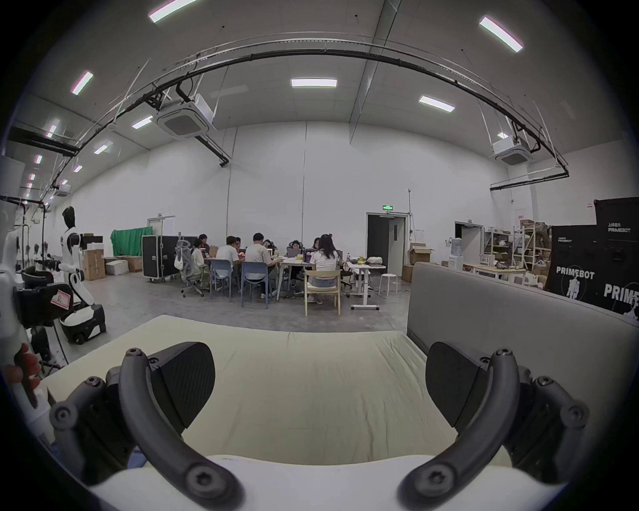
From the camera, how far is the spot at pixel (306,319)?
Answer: 2.66 metres
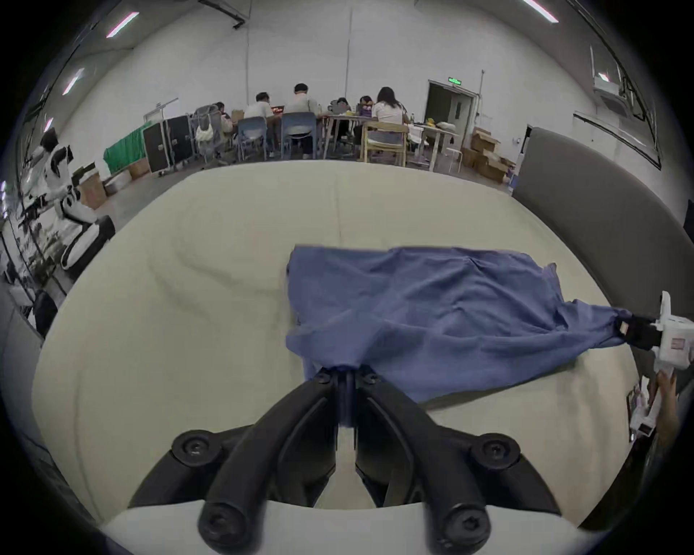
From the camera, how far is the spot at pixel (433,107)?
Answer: 4.20 metres
